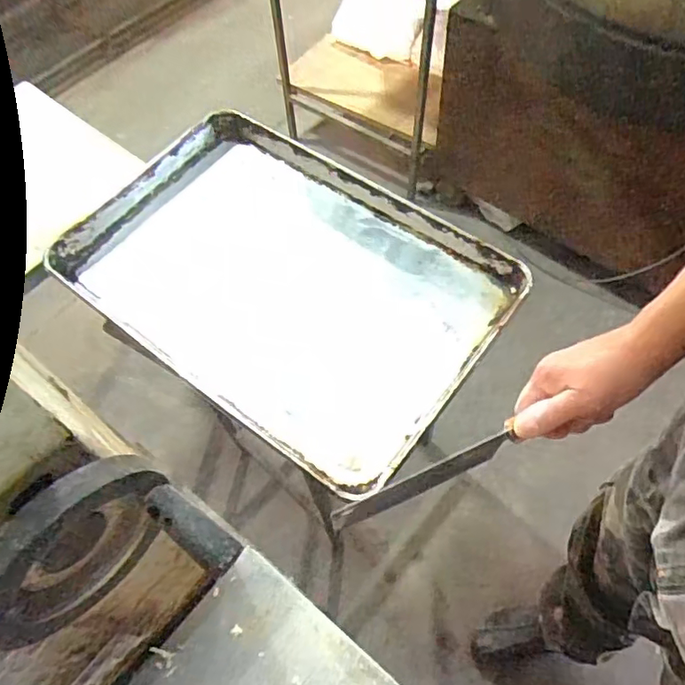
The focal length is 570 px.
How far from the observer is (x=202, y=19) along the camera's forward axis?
2124mm

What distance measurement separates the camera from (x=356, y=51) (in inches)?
78.11

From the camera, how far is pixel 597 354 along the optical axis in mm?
496

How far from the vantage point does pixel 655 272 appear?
1.586m

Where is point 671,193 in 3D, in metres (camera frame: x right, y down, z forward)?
(0.774, -0.350, 1.350)

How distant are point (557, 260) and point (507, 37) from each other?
26.55 inches

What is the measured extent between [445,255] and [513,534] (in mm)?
899

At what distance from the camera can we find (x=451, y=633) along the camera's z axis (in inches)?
53.97

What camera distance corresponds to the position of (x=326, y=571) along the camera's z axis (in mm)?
1397

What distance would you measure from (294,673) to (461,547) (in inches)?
40.64

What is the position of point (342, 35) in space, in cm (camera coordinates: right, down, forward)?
(-0.2, -104.7, 195.9)

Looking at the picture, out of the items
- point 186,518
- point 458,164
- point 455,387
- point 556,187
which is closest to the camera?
point 186,518

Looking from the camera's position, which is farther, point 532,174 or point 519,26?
point 532,174

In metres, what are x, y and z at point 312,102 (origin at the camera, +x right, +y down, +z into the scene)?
(-0.096, -0.775, 1.852)

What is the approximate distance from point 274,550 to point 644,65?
4.183ft

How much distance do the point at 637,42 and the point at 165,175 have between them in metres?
0.844

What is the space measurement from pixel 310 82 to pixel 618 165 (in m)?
0.988

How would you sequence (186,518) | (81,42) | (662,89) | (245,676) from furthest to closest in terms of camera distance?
1. (81,42)
2. (662,89)
3. (245,676)
4. (186,518)

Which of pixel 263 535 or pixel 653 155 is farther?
pixel 263 535

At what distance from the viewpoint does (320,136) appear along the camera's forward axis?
79.93 inches

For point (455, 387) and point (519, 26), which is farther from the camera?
point (519, 26)

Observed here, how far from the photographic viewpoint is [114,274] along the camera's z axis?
2.950ft

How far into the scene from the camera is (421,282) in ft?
2.765
